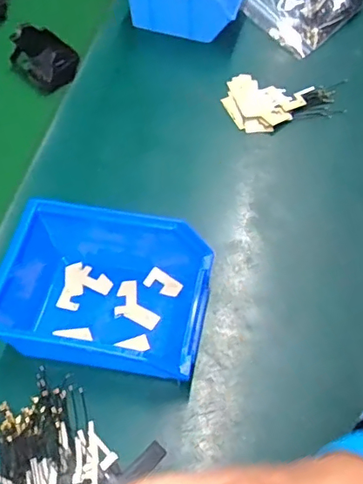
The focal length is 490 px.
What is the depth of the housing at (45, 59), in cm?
55.5
